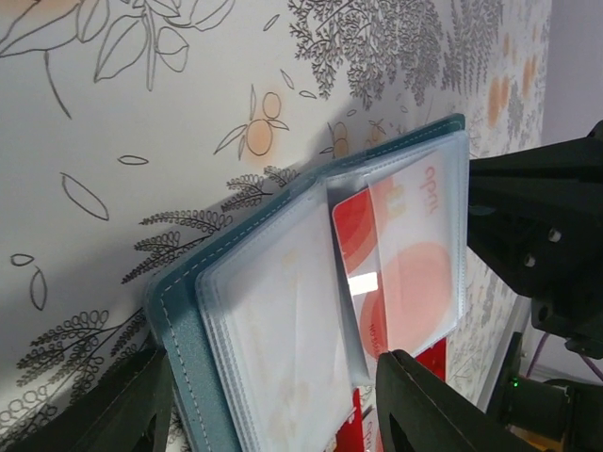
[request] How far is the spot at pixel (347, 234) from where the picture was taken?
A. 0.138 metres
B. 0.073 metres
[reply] A. 0.138 metres
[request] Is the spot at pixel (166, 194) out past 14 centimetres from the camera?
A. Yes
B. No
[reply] B. No
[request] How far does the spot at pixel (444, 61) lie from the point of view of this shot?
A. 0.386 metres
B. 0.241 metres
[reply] B. 0.241 metres
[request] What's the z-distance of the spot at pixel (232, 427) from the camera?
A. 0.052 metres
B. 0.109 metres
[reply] B. 0.109 metres
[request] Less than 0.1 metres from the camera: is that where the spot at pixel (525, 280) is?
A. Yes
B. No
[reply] B. No
